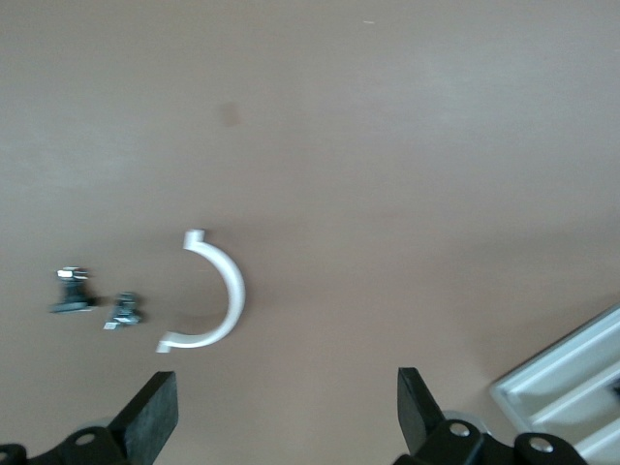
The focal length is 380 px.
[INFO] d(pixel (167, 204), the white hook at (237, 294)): 6.4 inches.
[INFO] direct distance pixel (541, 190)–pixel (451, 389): 12.9 inches.
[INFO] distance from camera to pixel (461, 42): 18.9 inches.
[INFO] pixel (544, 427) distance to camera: 19.1 inches.
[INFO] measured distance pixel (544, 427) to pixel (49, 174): 29.6 inches.
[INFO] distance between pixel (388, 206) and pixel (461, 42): 9.1 inches.
